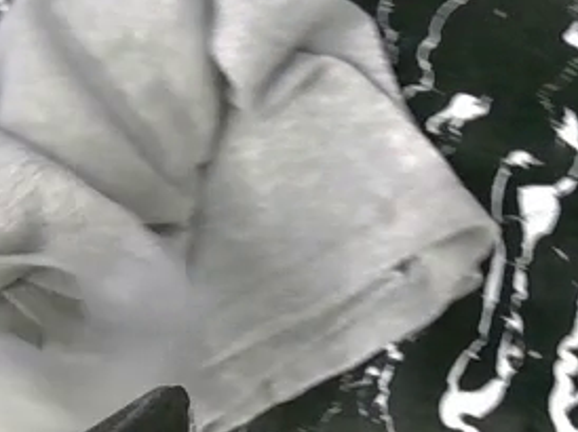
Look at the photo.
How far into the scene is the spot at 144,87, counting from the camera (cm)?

30.9 centimetres

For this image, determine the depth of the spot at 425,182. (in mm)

297 millimetres

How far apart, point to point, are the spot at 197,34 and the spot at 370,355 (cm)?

12.9 centimetres

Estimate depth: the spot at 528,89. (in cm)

29.7 centimetres

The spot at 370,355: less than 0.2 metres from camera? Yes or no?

no

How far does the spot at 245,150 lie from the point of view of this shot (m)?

0.332 metres

